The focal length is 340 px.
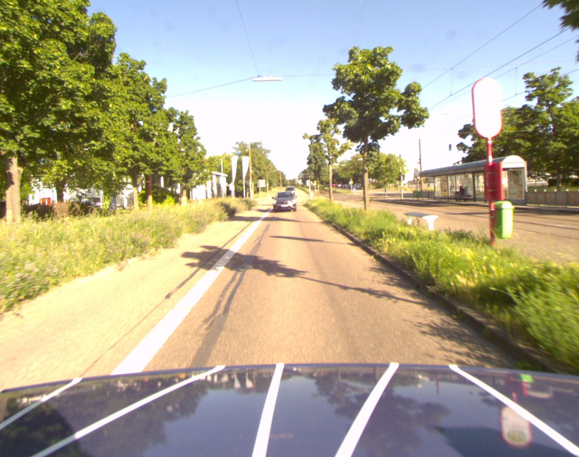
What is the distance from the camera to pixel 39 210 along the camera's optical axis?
24.4m

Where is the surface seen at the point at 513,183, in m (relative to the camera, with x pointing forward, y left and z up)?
(21.09, -13.85, 2.86)

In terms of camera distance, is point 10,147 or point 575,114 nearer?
point 10,147

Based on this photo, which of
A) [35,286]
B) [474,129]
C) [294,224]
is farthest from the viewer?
[294,224]

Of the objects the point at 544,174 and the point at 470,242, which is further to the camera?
the point at 544,174

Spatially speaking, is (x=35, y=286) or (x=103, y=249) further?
(x=103, y=249)

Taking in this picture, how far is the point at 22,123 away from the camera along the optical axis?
1294cm

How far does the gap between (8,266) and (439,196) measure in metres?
32.8

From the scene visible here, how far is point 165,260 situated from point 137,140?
17024mm

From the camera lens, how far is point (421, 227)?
1092cm

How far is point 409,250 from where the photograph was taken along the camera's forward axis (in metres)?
6.71

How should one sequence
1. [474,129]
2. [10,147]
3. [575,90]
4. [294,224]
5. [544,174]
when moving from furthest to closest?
[544,174]
[575,90]
[294,224]
[10,147]
[474,129]

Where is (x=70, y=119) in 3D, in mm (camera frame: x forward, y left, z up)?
(13093, 8901, 4412)

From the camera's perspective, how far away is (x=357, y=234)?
1082 centimetres

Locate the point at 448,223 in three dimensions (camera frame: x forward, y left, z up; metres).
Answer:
(13.22, -6.11, 0.23)

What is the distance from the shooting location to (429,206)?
84.5 feet

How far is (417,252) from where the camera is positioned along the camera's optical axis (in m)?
6.73

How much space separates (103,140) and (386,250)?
13.2 metres

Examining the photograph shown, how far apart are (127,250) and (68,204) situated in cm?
2781

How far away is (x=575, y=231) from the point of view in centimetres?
1092

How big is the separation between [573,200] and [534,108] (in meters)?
23.3

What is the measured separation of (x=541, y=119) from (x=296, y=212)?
3012cm

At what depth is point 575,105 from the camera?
35.0 m
